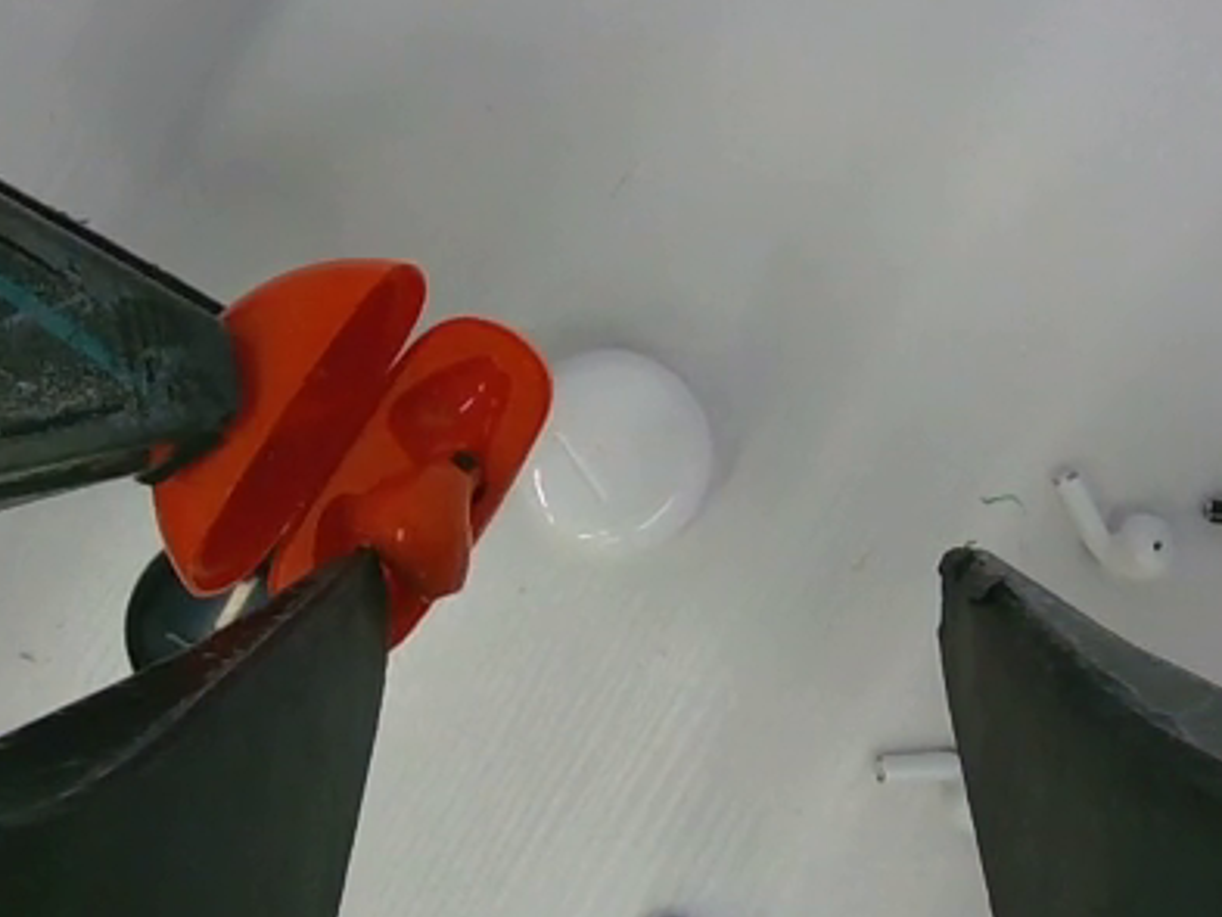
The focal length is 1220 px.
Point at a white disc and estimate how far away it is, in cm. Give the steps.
Position in the image: (620, 477)
Edge pixels: (599, 550), (649, 361)
Apparent size = √((649 - 599)² + (550 - 361)²) = 196 px
Actual size ≈ 4.6 cm
Distance from the camera = focal length × actual size / apparent size = 1220 × 4.6 / 196 = 28.6 cm
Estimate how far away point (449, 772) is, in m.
0.297
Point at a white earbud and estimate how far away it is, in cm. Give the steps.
Position in the image: (1136, 554)
Edge pixels: (1064, 506), (1167, 563)
Apparent size = √((1167 - 1064)² + (563 - 506)²) = 118 px
Actual size ≈ 2.7 cm
Distance from the camera = focal length × actual size / apparent size = 1220 × 2.7 / 118 = 27.9 cm
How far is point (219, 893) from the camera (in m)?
0.093
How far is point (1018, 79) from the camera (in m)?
0.301
